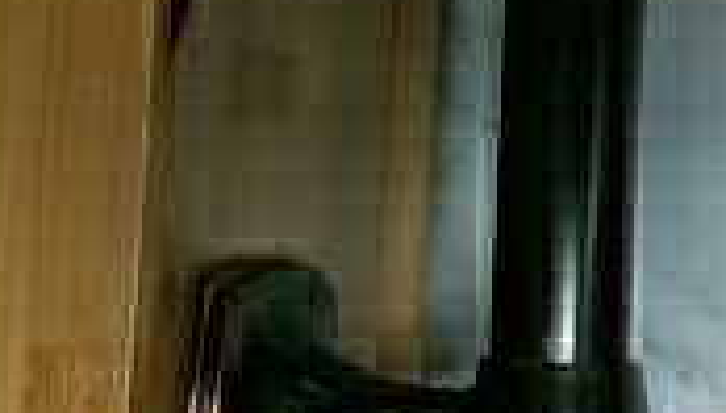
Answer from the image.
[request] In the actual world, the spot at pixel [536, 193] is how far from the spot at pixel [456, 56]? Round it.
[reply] About 4 inches, straight-line.
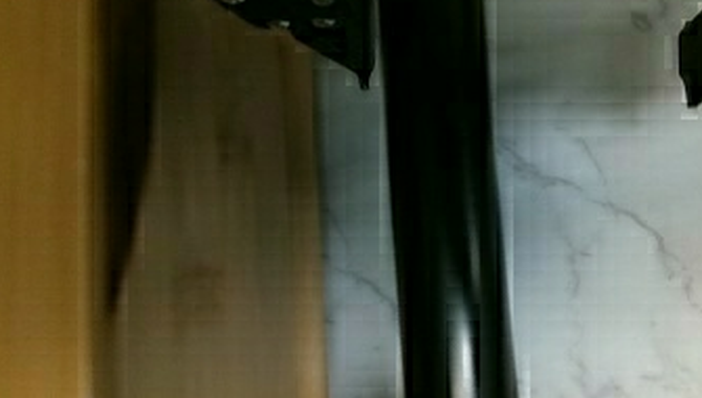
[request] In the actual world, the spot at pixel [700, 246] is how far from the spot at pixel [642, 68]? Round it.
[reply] About 2 inches, straight-line.
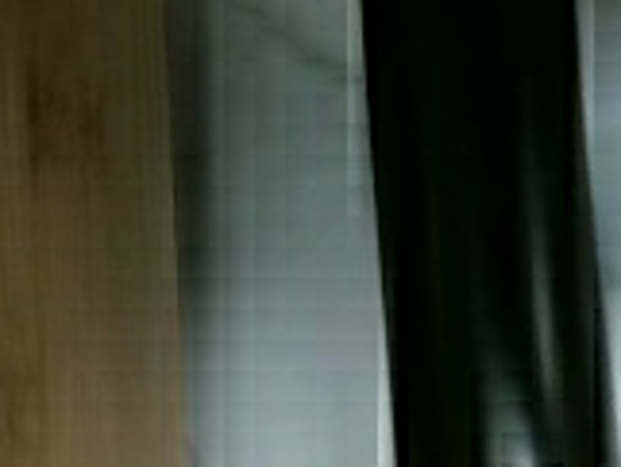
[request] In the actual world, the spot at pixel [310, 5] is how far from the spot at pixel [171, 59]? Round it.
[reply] About 1 inch, straight-line.
